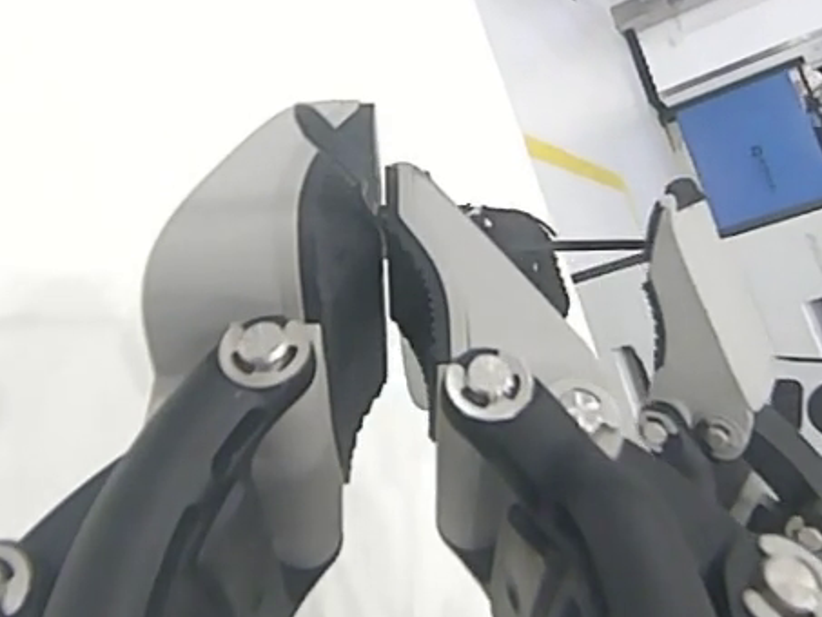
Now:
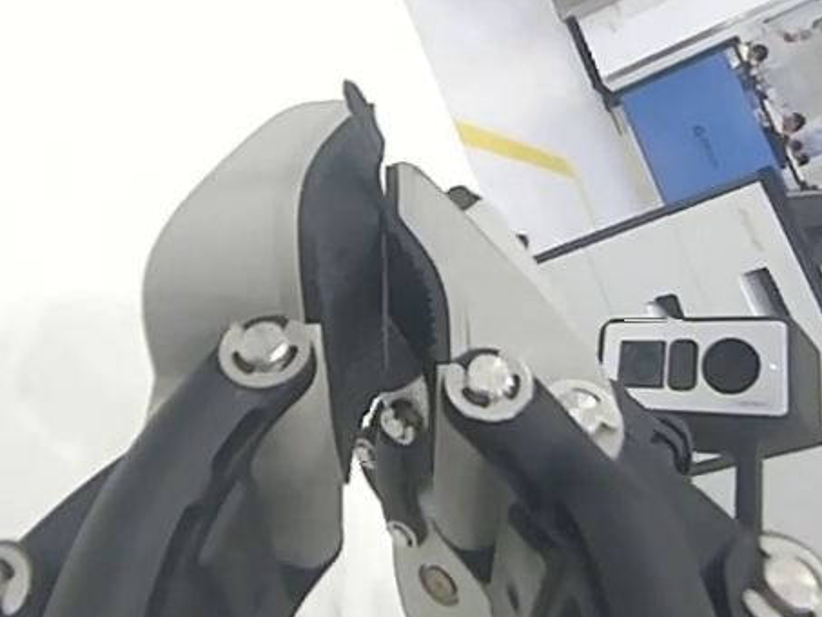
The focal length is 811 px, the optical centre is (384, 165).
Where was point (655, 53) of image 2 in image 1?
[715, 70]
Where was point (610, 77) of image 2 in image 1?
[667, 92]
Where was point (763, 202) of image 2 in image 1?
out of view
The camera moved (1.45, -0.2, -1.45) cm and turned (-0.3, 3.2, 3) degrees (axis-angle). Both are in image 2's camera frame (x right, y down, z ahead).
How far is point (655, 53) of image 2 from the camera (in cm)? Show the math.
Same point in image 1: (715, 70)
Lens distortion: small
With the camera's turn undone = (715, 70) rotated by (0.3, -3.2, -3) degrees = (658, 52)
Parallax in x = 658 - 655 = 3 px, too small to triangulate
Estimated depth ~ 432.2 cm
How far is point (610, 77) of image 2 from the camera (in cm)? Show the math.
Same point in image 1: (667, 92)
Lens distortion: small
With the camera's turn undone = (667, 92) rotated by (0.3, -3.2, -3) degrees = (613, 76)
Parallax in x = 613 - 610 = 3 px, too small to triangulate
Estimated depth ~ 443.8 cm
